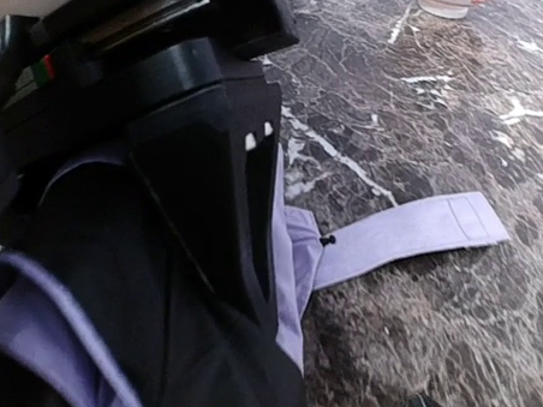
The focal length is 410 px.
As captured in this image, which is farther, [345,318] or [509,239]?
[509,239]

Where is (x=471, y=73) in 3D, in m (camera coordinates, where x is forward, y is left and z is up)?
(0.272, -0.149, 0.095)

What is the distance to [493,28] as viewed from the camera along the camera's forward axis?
0.327 meters

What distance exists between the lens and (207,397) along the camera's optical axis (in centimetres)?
6.6

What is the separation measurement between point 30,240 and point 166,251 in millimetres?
27

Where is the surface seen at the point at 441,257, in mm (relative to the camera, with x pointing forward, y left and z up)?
(174, -77, -24)

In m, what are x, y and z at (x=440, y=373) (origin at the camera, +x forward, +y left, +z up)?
(0.140, -0.066, -0.064)

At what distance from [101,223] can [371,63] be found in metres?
0.257

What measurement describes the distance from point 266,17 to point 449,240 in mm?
140

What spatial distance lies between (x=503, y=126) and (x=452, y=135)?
42mm

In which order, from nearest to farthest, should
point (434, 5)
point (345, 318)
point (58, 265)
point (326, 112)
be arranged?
point (58, 265)
point (345, 318)
point (326, 112)
point (434, 5)

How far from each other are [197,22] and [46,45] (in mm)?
30

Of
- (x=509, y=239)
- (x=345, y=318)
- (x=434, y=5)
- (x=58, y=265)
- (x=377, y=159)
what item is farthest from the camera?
(x=434, y=5)

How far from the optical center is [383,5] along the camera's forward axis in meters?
0.350

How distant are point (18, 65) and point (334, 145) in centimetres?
17.5

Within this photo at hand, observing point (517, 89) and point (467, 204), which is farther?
point (517, 89)

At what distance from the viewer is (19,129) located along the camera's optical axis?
2.91 inches

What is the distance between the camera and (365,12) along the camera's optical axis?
0.339 m

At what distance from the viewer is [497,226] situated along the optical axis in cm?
18.3

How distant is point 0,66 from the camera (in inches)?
2.67

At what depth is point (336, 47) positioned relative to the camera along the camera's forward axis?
0.295 metres

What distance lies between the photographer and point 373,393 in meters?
0.137

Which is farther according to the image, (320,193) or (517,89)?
(517,89)
